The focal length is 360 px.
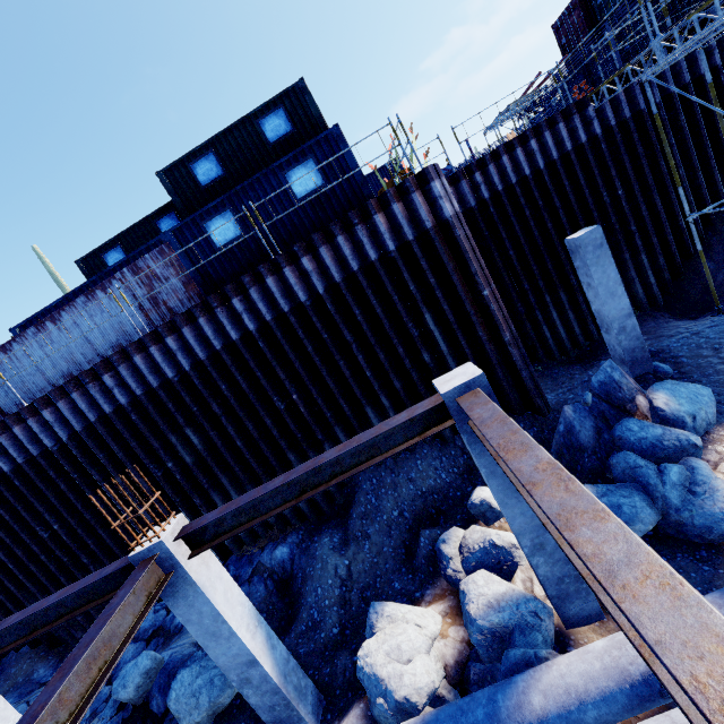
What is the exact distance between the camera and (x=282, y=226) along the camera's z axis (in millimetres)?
10938

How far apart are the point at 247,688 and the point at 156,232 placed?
53.1 ft

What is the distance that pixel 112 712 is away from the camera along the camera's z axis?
25.3ft

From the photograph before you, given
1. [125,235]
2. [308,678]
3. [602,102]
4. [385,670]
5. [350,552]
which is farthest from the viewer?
[125,235]

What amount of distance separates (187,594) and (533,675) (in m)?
4.79

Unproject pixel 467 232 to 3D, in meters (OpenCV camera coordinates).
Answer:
(2.59, -3.18, 8.88)

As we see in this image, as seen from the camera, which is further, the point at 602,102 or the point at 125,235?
the point at 125,235

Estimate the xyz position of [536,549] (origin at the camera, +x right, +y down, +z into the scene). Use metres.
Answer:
(2.51, 2.69, 5.20)

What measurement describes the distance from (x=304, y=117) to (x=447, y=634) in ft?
49.1

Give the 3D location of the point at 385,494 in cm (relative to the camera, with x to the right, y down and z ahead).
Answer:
(61, 347, 945)

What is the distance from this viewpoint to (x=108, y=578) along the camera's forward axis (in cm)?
558

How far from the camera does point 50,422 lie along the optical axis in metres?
9.63

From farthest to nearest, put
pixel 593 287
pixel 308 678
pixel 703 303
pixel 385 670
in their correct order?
pixel 703 303 → pixel 593 287 → pixel 308 678 → pixel 385 670

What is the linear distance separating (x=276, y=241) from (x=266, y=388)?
4.63 m

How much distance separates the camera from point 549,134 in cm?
1179

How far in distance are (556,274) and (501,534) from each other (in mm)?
9807

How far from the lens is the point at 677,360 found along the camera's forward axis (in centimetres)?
998

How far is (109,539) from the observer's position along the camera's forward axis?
10.5m

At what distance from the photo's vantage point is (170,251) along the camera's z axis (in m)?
11.0

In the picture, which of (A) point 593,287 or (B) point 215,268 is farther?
(B) point 215,268

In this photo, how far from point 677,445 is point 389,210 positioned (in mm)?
7425

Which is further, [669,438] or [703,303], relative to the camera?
[703,303]

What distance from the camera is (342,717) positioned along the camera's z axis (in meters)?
6.11
